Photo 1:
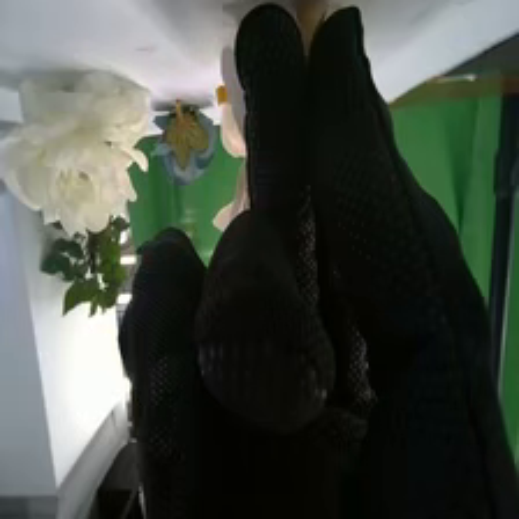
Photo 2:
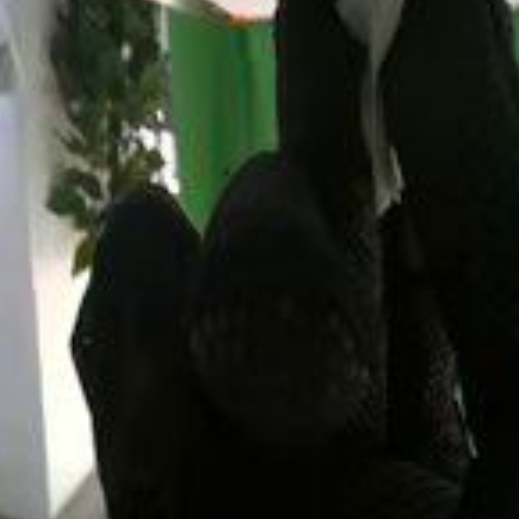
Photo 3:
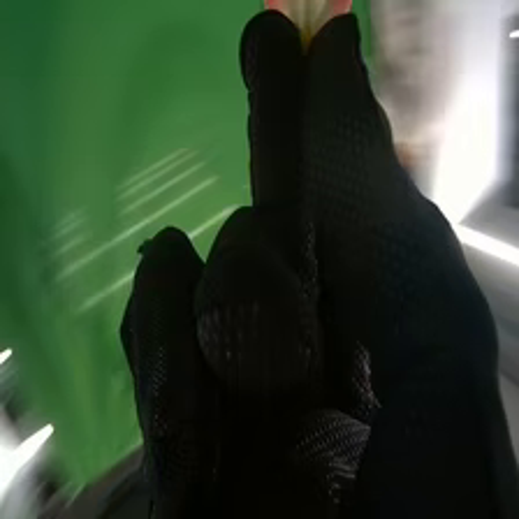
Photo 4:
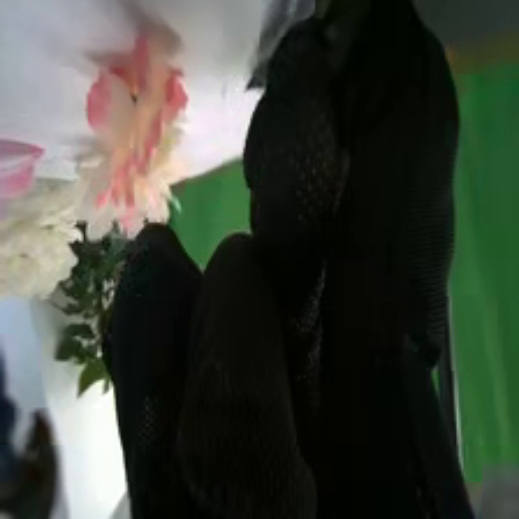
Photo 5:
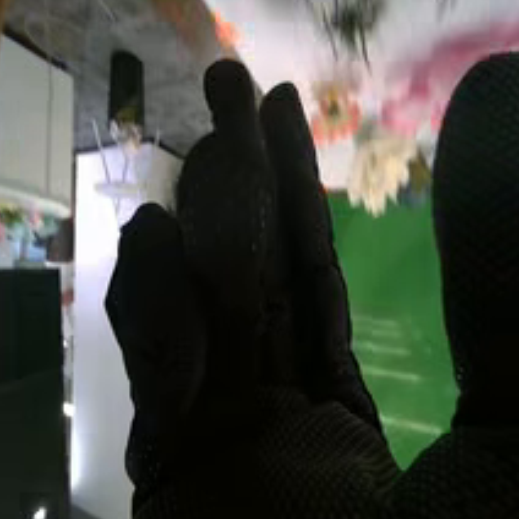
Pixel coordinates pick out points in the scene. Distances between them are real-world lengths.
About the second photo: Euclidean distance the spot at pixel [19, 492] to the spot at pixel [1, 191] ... 1.1 m
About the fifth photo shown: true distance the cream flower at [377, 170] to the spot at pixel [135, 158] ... 3.1 m
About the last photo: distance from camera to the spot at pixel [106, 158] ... 3.0 m
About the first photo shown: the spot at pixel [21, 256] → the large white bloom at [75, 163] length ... 2.9 m
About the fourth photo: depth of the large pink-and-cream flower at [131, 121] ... 0.1 m
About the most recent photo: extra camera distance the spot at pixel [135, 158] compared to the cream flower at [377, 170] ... 2.7 m
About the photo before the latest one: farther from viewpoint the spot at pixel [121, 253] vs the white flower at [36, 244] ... The spot at pixel [121, 253]
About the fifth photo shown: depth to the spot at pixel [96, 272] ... 3.0 m
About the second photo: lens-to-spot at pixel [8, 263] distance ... 2.7 m
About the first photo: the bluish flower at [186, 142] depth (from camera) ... 0.2 m
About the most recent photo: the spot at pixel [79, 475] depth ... 3.0 m
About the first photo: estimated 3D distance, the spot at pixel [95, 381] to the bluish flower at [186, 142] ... 3.3 m
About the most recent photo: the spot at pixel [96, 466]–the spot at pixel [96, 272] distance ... 1.2 m
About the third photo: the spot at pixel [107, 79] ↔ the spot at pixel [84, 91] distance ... 0.1 m
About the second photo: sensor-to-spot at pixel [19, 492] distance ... 2.9 m
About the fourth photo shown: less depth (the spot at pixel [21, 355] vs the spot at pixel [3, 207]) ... The spot at pixel [3, 207]
